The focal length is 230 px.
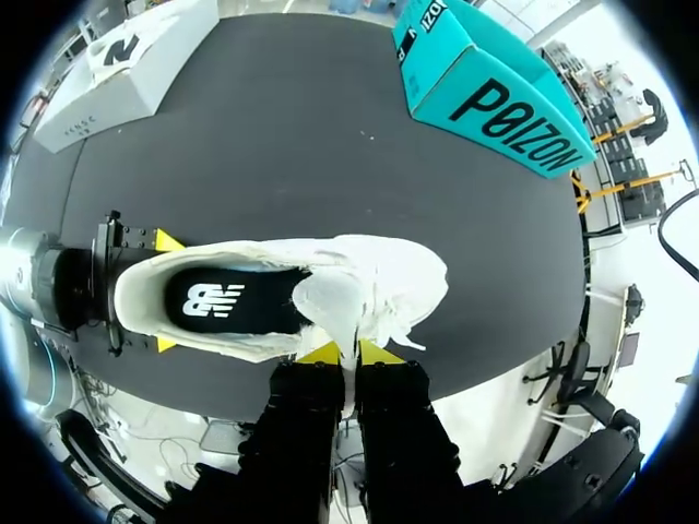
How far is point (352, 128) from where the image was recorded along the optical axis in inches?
10.30

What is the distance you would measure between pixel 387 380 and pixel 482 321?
275 mm

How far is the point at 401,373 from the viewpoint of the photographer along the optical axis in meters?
0.09

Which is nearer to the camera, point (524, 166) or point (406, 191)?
point (406, 191)

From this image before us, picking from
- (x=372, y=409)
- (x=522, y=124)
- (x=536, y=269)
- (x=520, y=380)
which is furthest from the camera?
(x=520, y=380)

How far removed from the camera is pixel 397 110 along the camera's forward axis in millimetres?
282

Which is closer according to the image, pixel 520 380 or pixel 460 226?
pixel 460 226

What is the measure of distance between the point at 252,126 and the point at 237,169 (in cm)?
6.3

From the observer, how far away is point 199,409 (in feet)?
0.62

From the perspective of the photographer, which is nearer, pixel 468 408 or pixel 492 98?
pixel 492 98

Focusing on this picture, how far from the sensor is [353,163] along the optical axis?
25.8cm

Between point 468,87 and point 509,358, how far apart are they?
422 mm

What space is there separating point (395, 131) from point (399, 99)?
0.07m

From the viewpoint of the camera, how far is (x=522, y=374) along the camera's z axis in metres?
1.30

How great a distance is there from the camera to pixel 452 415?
44.33 inches

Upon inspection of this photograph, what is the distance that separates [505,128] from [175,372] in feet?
1.85

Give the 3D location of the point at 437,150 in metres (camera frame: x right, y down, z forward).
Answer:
(0.124, -0.154, 0.292)

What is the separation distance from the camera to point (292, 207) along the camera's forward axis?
0.777 feet

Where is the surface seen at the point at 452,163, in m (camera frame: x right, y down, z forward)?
(0.148, -0.138, 0.297)

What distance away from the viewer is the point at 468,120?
0.871 feet

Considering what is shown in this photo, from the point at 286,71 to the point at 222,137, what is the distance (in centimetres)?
14.2

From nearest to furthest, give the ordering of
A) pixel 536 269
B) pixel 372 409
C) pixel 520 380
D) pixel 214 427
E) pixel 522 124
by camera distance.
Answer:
pixel 372 409, pixel 522 124, pixel 536 269, pixel 214 427, pixel 520 380

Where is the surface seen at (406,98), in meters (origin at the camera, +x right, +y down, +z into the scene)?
(0.084, -0.242, 0.286)
